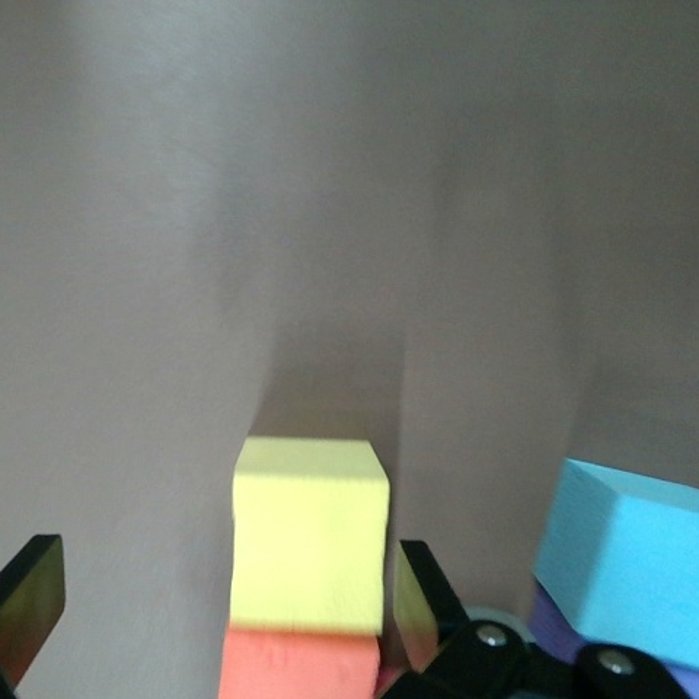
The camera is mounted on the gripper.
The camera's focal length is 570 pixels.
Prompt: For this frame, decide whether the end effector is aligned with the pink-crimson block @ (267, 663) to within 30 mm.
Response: No

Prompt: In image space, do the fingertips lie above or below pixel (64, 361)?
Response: Below

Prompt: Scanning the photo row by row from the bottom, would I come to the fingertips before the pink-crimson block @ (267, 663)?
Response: No

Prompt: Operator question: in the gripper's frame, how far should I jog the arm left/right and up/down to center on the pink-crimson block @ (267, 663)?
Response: Right 10 mm, then down 58 mm

